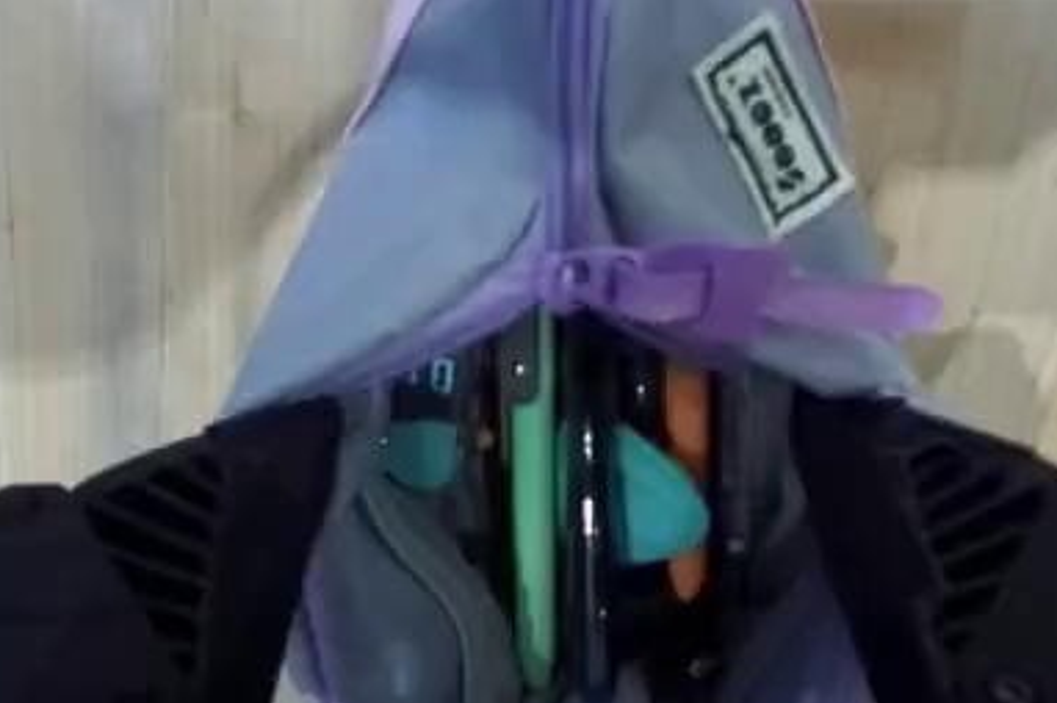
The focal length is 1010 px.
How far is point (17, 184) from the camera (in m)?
0.271
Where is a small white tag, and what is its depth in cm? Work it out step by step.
Pixel: (751, 87)
Edges: (730, 39), (813, 214)
Apparent size = sqrt((813 - 730)^2 + (214 - 39)^2) = 194 px
Real size ≈ 4.0 cm
Depth = focal length * real size / apparent size = 1010 * 4.0 / 194 = 20.8 cm
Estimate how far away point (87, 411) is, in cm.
29.3
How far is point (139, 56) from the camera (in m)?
0.254
